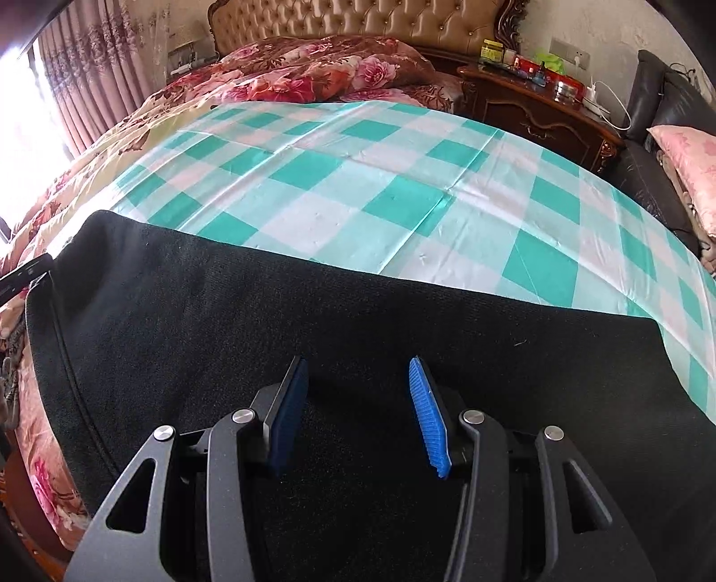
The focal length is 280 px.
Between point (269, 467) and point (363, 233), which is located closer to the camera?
point (269, 467)

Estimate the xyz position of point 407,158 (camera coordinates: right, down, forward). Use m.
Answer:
(0.048, -0.140, 0.254)

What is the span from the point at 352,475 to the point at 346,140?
0.317 metres

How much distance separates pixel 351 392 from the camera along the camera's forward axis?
119 millimetres

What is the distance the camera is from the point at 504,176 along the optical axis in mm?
235

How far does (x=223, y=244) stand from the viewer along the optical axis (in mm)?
168

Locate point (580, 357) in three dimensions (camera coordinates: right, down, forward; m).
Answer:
(0.116, 0.032, 0.110)

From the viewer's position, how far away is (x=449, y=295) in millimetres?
136

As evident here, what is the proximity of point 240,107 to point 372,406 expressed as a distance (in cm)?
60.6

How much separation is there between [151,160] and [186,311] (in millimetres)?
403

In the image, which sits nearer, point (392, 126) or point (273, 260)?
point (273, 260)

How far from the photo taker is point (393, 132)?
29.2 centimetres

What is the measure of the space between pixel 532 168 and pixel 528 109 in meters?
0.635

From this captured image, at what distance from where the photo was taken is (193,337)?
14.1cm

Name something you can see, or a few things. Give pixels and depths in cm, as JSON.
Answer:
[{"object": "dark wood night table", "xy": [537, 107], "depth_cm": 56.2}, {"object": "flowery red quilt", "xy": [313, 67], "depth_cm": 59.3}, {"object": "bed cloth", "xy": [402, 178], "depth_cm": 23.2}]

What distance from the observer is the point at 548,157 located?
264 mm

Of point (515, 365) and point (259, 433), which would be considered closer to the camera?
point (259, 433)

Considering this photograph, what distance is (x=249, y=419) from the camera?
2.89 inches
